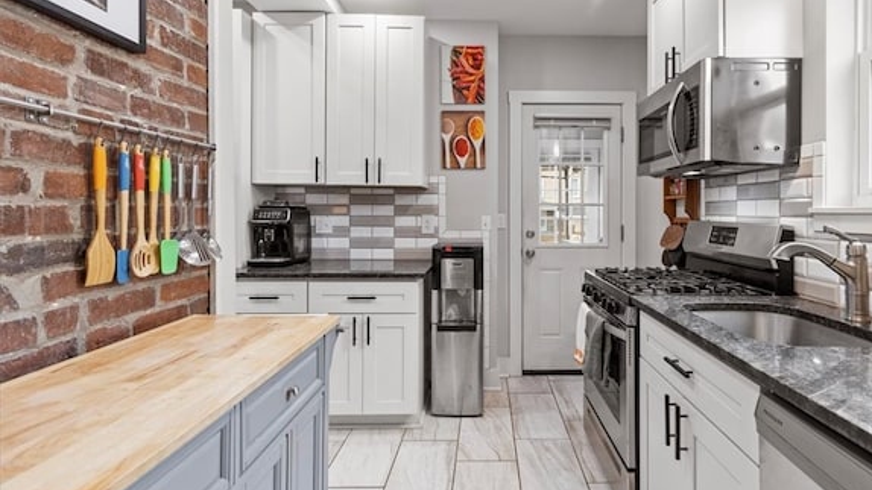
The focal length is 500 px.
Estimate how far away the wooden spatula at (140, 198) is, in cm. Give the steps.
Edge pixels: (141, 147), (141, 278)
True size ≈ 33.1 cm
Size in pixels = 278 - 147 = 131 px
Depth = focal length · true size / size in pixels = 500 · 33.1 / 131 = 126.3 cm
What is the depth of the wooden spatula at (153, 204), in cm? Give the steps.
Edge pixels: (154, 150), (152, 274)
True size ≈ 32.6 cm
Size in pixels = √((154 - 152)² + (274 - 150)²) = 124 px
Depth = focal length · true size / size in pixels = 500 · 32.6 / 124 = 131.5 cm
